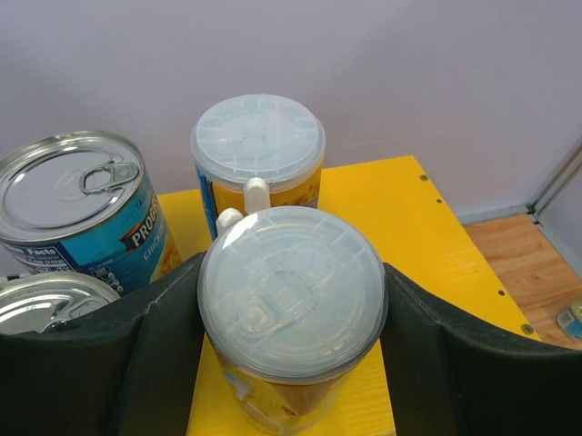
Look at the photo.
<question>The white lid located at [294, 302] stays put while the tin located at [79, 209] is moved to it. Is that move closer to the camera or farther from the camera?</question>
<answer>Closer.</answer>
<question>On screen, must the tin located at [79, 209] move down or up to reach the white lid?</question>
<answer>Down.</answer>
<question>Horizontally in the photo, is the path from the tin located at [79, 209] to the white lid to the right or to the left?</question>
<answer>Right.</answer>
<question>Hey, can you tell me if the white lid is narrower than 0.1 metres? Return a boolean.</question>
<answer>True</answer>
